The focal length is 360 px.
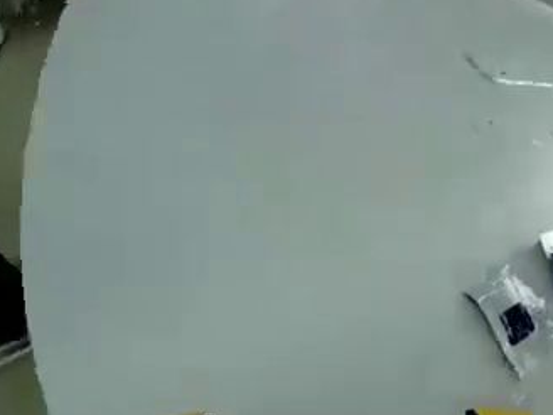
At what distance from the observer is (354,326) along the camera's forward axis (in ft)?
0.526

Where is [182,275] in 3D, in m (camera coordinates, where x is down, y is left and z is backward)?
(0.032, 0.046, -0.167)

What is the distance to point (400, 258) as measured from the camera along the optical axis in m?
0.184

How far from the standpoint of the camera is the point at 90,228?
6.94 inches

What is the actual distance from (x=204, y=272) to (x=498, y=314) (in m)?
0.163

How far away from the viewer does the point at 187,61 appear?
0.268 m

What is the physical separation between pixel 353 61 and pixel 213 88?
13.0 centimetres

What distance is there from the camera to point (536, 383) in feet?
0.470

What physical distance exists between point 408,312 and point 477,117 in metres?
0.210

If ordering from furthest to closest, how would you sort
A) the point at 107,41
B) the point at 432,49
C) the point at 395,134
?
the point at 432,49 → the point at 107,41 → the point at 395,134

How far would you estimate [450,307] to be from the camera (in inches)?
6.65

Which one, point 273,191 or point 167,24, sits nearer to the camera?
point 273,191

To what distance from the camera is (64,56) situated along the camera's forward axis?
0.878 ft

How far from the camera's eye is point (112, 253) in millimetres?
169

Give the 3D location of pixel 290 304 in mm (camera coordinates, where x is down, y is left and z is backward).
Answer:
(46, -6, -164)

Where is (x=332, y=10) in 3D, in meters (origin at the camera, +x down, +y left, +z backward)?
(-0.228, -0.055, -0.363)

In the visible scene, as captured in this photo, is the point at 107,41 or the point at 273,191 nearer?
the point at 273,191

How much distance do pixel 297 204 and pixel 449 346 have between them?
112 mm

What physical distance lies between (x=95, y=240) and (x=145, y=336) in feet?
0.197

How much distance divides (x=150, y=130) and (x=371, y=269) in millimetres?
161

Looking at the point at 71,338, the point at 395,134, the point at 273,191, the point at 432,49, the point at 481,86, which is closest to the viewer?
the point at 71,338

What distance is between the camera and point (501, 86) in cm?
32.7

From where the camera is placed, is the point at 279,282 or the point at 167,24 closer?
the point at 279,282
